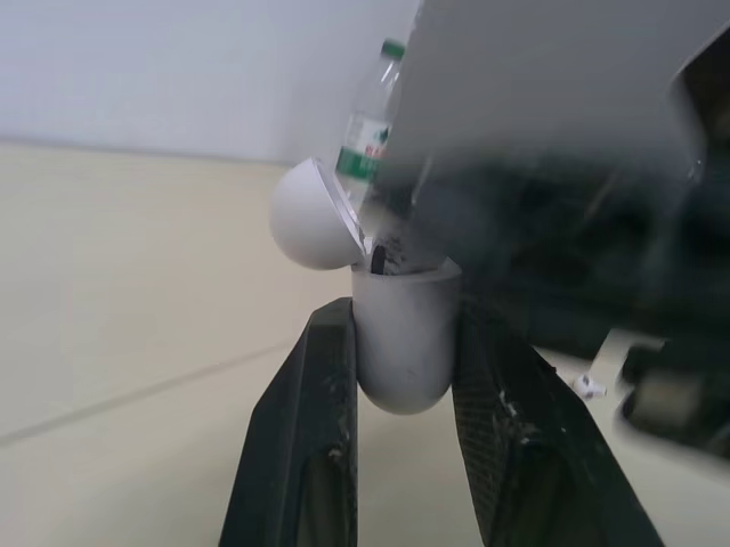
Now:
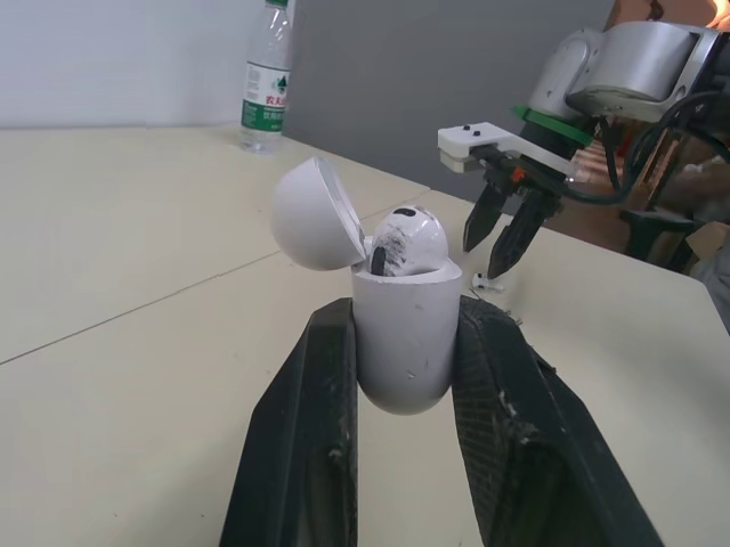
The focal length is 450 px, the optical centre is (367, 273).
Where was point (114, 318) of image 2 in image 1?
[205, 375]
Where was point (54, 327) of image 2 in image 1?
[143, 378]
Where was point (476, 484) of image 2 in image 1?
on the gripper
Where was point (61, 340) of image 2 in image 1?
[148, 395]
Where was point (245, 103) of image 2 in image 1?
[344, 149]
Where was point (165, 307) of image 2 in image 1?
[259, 368]
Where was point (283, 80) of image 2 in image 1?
[385, 132]
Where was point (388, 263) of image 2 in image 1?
moved
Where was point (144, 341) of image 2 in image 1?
[235, 409]
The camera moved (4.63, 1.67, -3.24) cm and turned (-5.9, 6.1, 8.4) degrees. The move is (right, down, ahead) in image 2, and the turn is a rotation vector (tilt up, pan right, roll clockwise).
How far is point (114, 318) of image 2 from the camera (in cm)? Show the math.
Same point in image 1: (205, 375)
Lens distortion: small
With the camera's turn undone = (205, 375) rotated by (5.9, -6.1, -8.4) degrees = (167, 357)
Shift in x = 167 - 114 = 53 px
Pixels from centre = 167 - 367 = -200 px
Depth = (focal length * move right - pixels from centre * move ahead) / shift = (450 * 4.63 - (-200) * (-3.24)) / 53 = (2083.5 - 648) / 53 = 1435.5 / 53 = 27.1 cm
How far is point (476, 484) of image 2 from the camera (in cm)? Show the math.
Same point in image 1: it moves with the camera, so can't triangulate
Estimated depth ~ 7.2 cm
